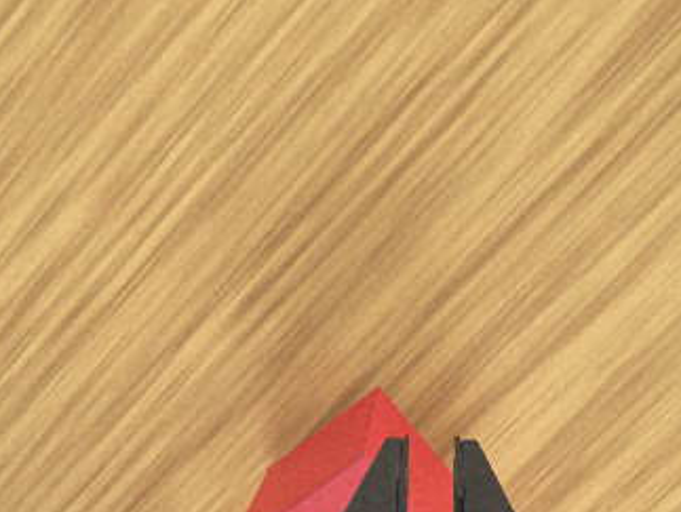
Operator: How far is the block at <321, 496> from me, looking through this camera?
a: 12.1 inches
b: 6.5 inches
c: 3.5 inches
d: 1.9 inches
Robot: b
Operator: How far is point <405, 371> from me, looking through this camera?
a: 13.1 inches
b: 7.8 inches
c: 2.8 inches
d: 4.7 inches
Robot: b
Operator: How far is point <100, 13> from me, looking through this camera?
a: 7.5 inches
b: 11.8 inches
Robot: a
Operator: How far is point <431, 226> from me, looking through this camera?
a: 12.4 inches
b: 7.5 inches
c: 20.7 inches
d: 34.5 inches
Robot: b
